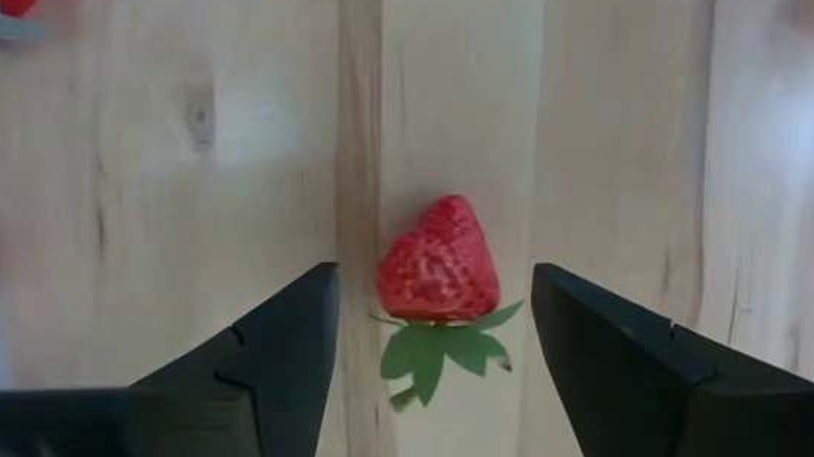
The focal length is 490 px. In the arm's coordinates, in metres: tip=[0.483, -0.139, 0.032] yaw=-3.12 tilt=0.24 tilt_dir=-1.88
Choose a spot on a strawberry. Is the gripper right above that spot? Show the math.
Strawberry: pixel (439, 262)
Going straight down, the gripper lands at: (443, 271)
Gap right in the image ≈ -0.001 m
Gap up in the image ≈ 0.002 m
Image right, in the arm's axes = (cos(yaw), sin(yaw)) = (cos(-3.12), sin(-3.12)) = (-1.000, -0.022)
Image up, in the arm's axes = (-sin(yaw), cos(yaw)) = (0.022, -1.000)
Move = gap right · image right + gap up · image up = -0.001 · (-1.000, -0.022) + 0.002 · (0.022, -1.000) = (0.001, -0.002) m
New position = tip + move = (0.483, -0.139) + (0.001, -0.002) = (0.484, -0.141) m
Length of the move = √(0.001² + (-0.002)²) = 0.002 m
Lined up (within 0.02 m)? 0.002 < 0.02, so yes
